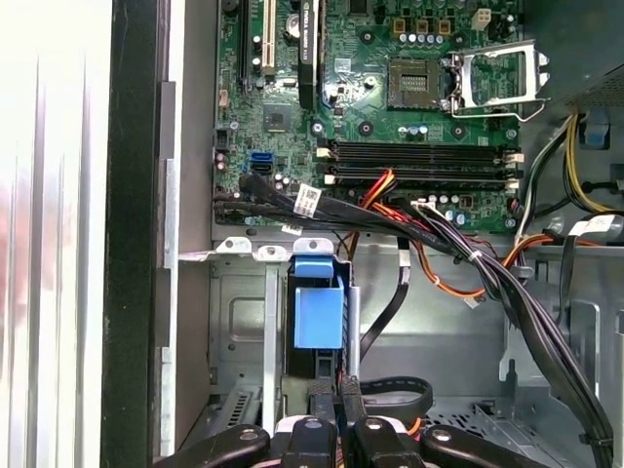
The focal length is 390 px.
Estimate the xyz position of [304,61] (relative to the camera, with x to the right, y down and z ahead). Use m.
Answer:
(-0.003, -0.110, 0.240)

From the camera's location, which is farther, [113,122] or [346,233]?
[346,233]

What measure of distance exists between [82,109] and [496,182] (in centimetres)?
34.0

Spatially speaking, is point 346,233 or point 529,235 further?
point 529,235

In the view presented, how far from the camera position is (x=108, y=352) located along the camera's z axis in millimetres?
149

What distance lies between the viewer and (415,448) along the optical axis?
0.337 ft

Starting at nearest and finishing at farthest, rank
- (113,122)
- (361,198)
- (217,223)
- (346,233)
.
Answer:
(113,122), (346,233), (361,198), (217,223)

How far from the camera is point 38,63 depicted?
0.323 meters

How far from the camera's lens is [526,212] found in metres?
0.301

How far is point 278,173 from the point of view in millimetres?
307

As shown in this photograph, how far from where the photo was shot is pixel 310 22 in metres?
0.239

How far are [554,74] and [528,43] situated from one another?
0.032 metres

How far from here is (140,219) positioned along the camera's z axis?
15.0cm

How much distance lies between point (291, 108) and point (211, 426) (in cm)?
24.1

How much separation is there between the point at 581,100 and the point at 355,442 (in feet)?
0.952

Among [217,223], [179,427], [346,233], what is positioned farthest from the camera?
[217,223]

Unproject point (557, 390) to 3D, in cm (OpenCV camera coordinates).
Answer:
(13.0, 8.0, 20.1)

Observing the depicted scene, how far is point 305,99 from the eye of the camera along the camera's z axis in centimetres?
26.8

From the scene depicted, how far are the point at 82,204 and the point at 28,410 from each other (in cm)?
17.9

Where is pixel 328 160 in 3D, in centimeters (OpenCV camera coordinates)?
(1.4, -6.0, 30.0)

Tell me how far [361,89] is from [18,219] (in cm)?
30.5

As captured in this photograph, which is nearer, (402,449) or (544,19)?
(402,449)

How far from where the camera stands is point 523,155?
29.3 cm
